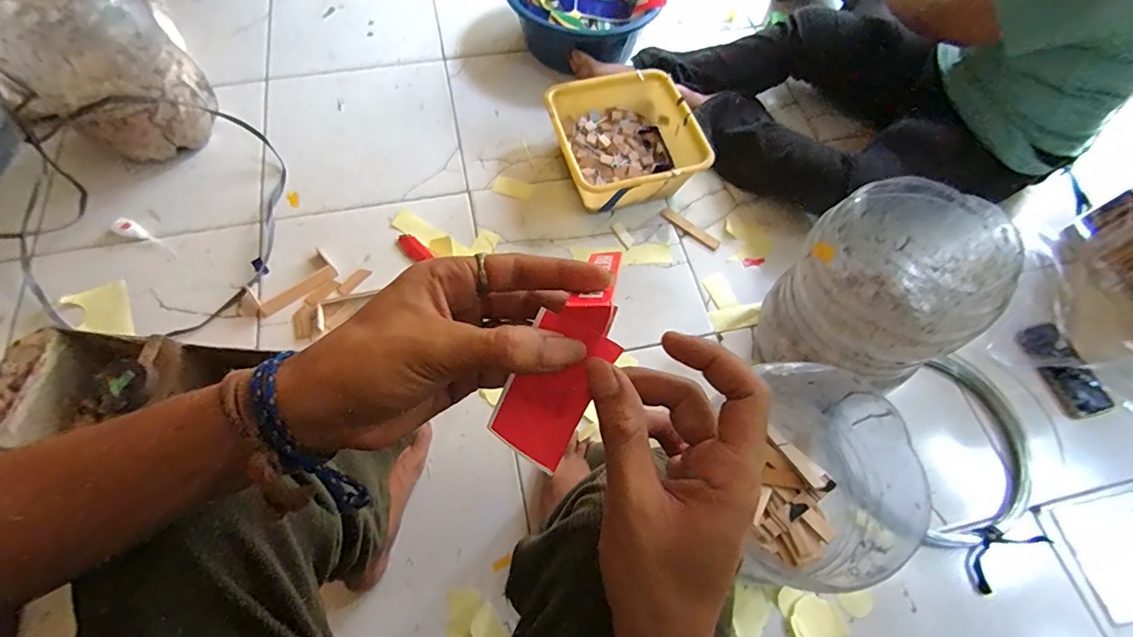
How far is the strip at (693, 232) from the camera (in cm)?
98.9
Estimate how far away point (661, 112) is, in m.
0.93
